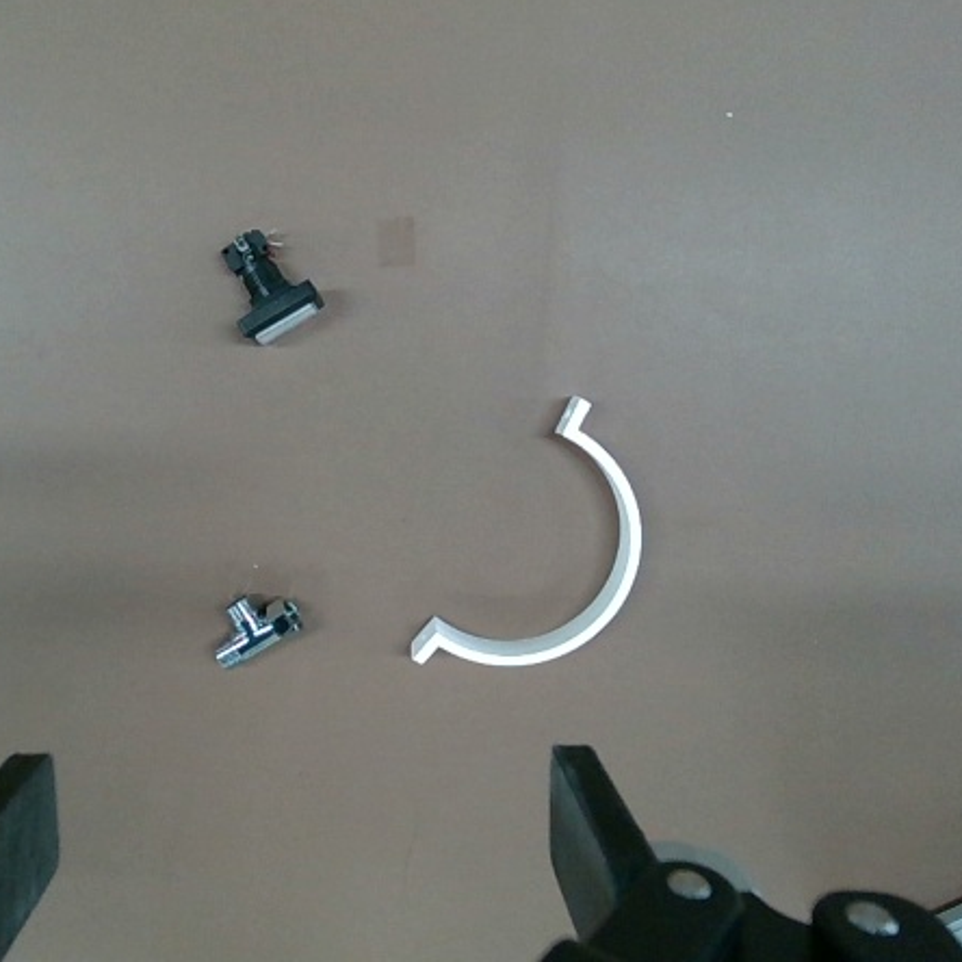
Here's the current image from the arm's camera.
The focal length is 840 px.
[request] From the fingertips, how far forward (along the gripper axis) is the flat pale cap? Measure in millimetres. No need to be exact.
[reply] Looking down the gripper's axis, the fingertips are behind the flat pale cap by 346 mm.
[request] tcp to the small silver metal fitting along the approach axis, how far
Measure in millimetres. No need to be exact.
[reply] The approach depth from the fingertips to the small silver metal fitting is about 363 mm.
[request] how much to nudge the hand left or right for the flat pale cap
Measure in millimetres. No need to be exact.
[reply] I need to move sideways to line up with the flat pale cap, and the move is 44 mm left.
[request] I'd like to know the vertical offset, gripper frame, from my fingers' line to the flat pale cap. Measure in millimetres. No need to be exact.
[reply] In the wrist camera image, the vertical offset of the flat pale cap from the gripper's pointing line is 123 mm up.
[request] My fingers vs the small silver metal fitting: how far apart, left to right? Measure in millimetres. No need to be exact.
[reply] Centering the tool tip on the small silver metal fitting calls for a sideways translation of 56 mm left.
